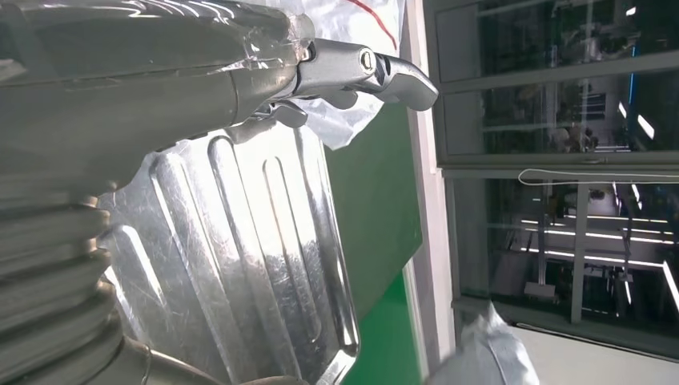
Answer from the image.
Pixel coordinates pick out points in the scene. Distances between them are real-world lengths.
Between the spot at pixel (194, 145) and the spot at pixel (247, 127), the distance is 4.9 centimeters.
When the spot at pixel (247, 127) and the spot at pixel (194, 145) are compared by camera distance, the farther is the spot at pixel (247, 127).
